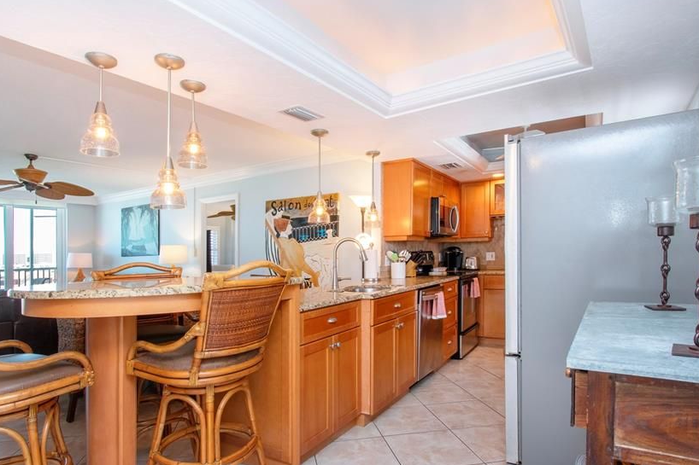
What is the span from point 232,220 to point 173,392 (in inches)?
273

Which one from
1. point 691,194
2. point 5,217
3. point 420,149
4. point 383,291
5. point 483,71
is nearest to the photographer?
point 691,194

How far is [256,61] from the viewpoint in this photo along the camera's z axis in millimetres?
2062

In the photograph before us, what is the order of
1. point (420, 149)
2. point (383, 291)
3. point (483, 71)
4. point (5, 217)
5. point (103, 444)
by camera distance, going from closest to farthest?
1. point (103, 444)
2. point (483, 71)
3. point (383, 291)
4. point (420, 149)
5. point (5, 217)

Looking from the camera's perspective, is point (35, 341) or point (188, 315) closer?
point (188, 315)

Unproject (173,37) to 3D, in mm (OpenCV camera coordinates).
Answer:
(-818, -899, 1809)

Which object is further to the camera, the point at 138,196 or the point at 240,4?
the point at 138,196

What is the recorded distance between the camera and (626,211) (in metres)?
1.85

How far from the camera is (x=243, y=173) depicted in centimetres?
550

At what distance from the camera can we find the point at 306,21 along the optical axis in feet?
7.13

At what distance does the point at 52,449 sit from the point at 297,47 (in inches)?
109

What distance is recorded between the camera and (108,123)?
188cm

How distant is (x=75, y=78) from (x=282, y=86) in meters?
1.54

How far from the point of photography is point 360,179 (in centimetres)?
442

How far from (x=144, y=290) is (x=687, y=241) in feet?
7.51

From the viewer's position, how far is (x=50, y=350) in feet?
10.1

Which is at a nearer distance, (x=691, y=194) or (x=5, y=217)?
(x=691, y=194)

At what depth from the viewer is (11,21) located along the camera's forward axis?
164cm

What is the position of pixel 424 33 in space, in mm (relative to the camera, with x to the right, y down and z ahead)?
(444, -1190, 2394)

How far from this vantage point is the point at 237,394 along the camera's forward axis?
2121 millimetres

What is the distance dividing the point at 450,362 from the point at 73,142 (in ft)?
15.6

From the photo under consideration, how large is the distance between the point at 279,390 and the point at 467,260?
4197 mm

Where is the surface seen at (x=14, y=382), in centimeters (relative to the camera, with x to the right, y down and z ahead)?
(-118, 53, 134)
